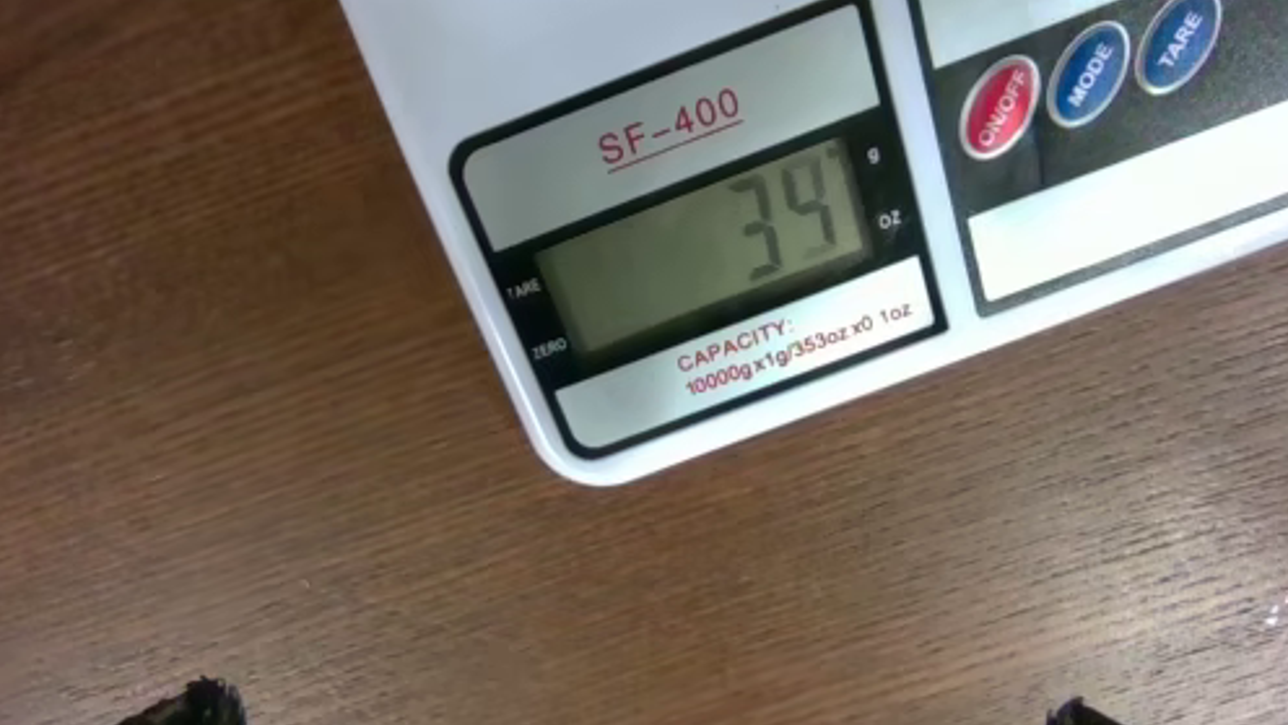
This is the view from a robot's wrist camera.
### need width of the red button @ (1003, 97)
11 mm

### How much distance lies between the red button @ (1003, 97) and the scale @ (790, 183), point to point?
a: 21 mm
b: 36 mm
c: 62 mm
b

